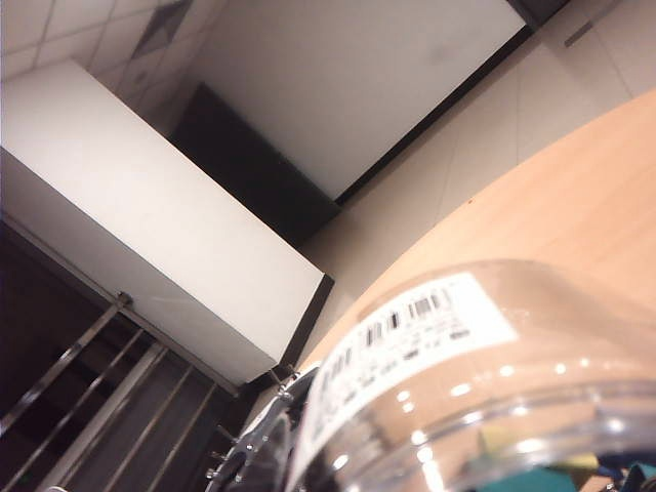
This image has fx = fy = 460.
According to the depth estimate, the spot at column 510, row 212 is forty-four centimetres from the camera.
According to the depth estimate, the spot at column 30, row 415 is two hundred fifty-six centimetres from the camera.
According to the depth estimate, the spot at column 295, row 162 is five hundred twenty-one centimetres from the camera.
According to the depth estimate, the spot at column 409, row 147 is four hundred eighty-nine centimetres from the camera.
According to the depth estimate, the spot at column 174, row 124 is five hundred twenty-eight centimetres from the camera.
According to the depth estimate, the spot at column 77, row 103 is three hundred two centimetres from the camera.
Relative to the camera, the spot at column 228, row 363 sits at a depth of three hundred nineteen centimetres.
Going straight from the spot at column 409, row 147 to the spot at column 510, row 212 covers four hundred sixty centimetres.
